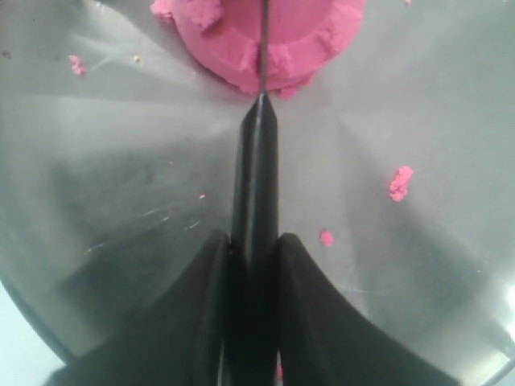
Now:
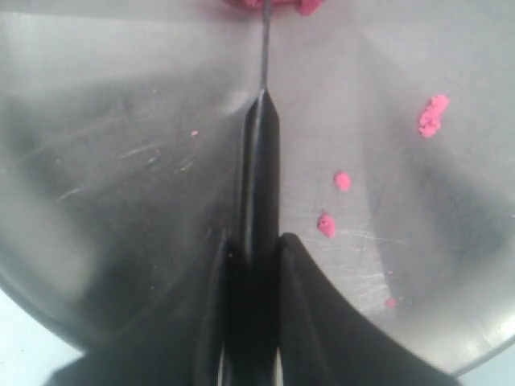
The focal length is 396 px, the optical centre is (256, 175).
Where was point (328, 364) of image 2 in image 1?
on the gripper
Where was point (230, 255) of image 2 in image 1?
on the gripper
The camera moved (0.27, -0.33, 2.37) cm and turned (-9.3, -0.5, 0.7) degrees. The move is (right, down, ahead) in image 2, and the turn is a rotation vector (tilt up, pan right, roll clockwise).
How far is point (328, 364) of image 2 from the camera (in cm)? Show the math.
Match in image 1: it moves with the camera, so can't triangulate
Depth by eye ≈ 6.2 cm
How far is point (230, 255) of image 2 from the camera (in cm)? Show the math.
Match in image 1: it moves with the camera, so can't triangulate
Depth by eye ≈ 11.0 cm
